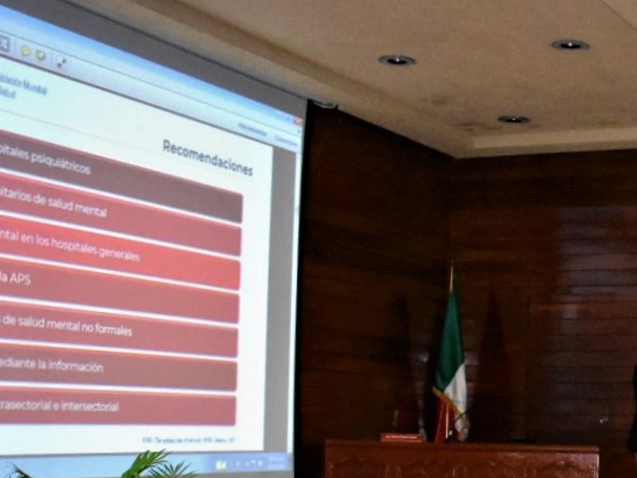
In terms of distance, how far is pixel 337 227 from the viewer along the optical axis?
28.2ft

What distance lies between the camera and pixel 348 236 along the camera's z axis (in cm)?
871

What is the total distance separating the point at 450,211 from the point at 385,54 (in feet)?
8.88

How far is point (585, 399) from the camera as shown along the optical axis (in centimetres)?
949

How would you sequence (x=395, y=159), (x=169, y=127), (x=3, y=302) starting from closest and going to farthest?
(x=3, y=302) < (x=169, y=127) < (x=395, y=159)

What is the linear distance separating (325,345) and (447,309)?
4.54 feet

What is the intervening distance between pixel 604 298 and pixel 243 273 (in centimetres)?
316

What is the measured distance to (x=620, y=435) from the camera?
9.31 m

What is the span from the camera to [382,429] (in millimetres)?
9003

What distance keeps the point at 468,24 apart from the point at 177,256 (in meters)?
1.90

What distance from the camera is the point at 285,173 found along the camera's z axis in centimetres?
791

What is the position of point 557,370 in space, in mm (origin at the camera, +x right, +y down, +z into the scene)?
(1709, 937, 9600)

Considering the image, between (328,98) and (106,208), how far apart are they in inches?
85.3

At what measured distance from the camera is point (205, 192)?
23.5 ft

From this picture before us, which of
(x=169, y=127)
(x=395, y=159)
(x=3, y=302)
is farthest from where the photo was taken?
(x=395, y=159)

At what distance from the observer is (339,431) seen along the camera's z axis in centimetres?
853

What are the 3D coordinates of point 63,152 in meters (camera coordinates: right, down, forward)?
(-1.18, -0.40, 6.23)

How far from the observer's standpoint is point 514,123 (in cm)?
916

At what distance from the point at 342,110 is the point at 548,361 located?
249 centimetres

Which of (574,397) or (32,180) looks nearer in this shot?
(32,180)

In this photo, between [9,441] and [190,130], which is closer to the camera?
[9,441]

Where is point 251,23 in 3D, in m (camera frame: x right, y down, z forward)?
(-0.35, -1.11, 6.97)
